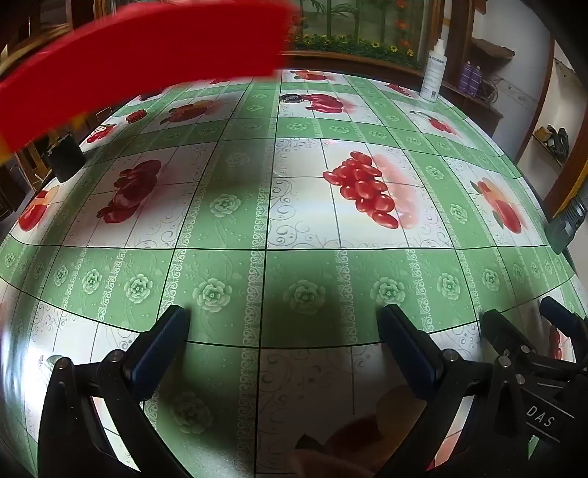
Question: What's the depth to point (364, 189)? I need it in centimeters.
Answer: roughly 16.8 cm

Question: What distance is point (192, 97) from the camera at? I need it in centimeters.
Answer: roughly 33.0 cm

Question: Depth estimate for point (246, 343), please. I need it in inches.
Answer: roughly 4.1 in

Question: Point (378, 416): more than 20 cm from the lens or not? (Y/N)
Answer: N

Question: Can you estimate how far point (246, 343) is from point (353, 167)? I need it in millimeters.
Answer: roughly 163 mm

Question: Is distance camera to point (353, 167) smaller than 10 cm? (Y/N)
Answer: N

